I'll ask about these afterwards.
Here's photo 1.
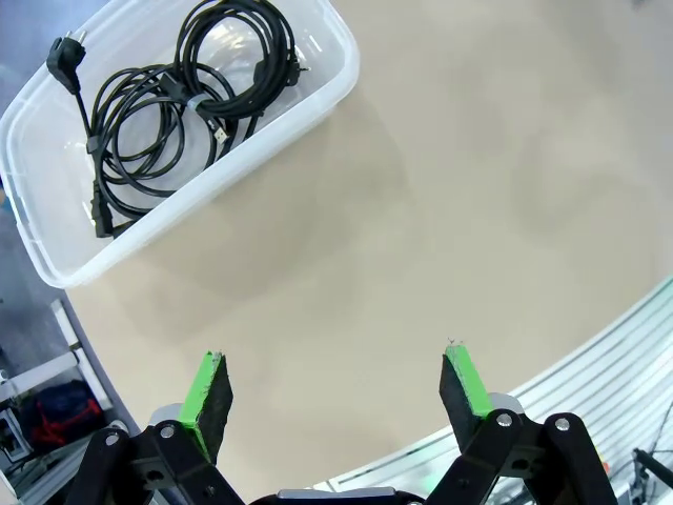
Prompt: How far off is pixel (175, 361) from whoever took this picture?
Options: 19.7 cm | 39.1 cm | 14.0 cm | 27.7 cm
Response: 39.1 cm

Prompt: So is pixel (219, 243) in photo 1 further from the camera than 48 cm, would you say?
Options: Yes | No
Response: No

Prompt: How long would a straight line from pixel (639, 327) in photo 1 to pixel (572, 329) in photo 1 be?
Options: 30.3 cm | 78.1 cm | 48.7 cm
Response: 30.3 cm

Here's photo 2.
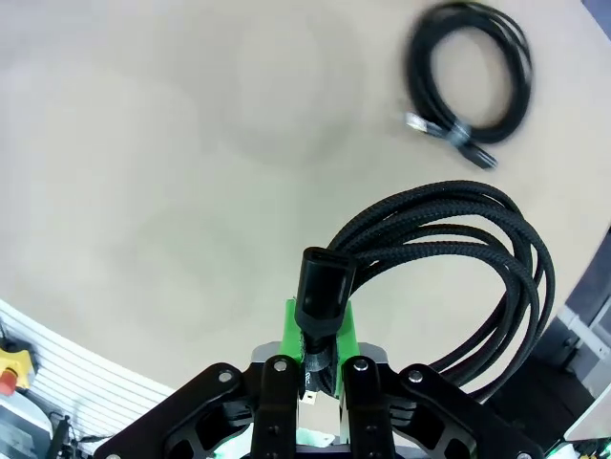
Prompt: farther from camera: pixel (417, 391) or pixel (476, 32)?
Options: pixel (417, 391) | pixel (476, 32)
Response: pixel (476, 32)

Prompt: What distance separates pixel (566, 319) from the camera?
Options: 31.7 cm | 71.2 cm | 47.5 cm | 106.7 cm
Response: 106.7 cm

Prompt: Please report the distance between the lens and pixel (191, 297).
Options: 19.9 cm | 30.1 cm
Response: 30.1 cm

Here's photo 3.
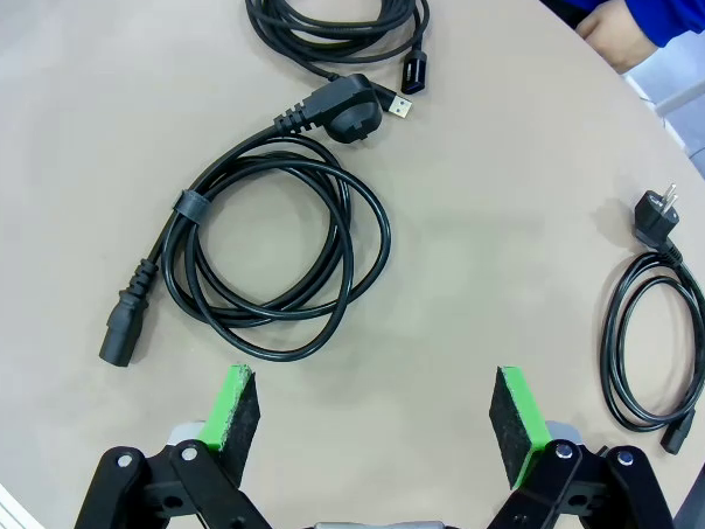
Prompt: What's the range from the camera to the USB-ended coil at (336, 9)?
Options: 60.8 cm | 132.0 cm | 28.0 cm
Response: 28.0 cm

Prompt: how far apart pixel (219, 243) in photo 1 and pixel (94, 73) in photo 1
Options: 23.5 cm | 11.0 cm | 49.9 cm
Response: 23.5 cm

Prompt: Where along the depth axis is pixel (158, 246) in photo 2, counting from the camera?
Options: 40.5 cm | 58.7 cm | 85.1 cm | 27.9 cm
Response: 27.9 cm

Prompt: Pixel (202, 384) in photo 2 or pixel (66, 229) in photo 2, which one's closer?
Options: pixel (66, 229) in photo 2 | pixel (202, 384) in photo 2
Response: pixel (202, 384) in photo 2

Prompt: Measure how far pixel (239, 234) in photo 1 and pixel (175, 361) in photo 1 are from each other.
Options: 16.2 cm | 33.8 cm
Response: 16.2 cm

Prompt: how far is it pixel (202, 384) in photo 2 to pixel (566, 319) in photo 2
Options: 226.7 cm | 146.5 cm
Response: 146.5 cm

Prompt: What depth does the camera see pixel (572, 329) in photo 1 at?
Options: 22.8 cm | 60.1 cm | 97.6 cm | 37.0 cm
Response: 37.0 cm

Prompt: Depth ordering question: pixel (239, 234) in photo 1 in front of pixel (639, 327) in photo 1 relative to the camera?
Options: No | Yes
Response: Yes

